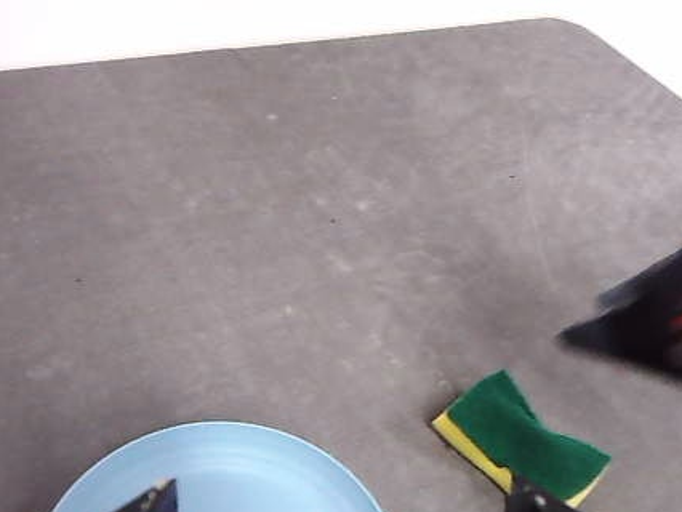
Operator: A crop window starts centred on the image; to bring it closer to the sponge, should it slide left or right?
Robot: Right
Operator: If the robot grabbed at the view's centre and missed the sponge, which way should the next attempt move, left or right?
Robot: Right
